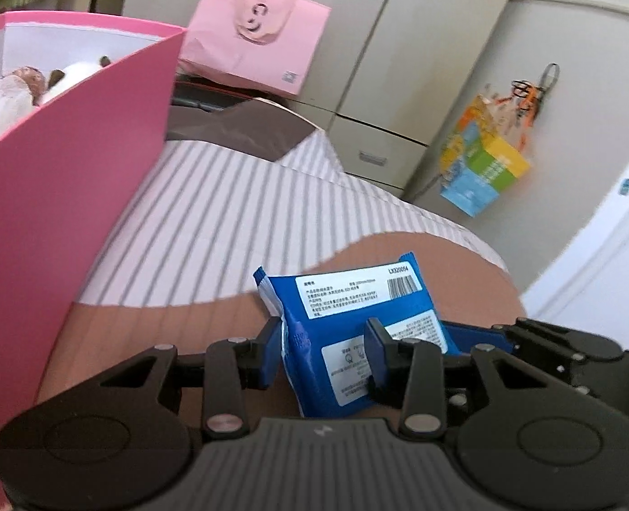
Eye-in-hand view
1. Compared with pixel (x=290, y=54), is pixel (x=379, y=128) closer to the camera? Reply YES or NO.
NO
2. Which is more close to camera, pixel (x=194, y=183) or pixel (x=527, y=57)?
Pixel (x=194, y=183)
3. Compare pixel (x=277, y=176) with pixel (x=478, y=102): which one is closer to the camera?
Pixel (x=277, y=176)
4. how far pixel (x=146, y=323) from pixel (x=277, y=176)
About 18.4 centimeters
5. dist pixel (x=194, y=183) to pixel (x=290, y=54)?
About 60.4 centimeters
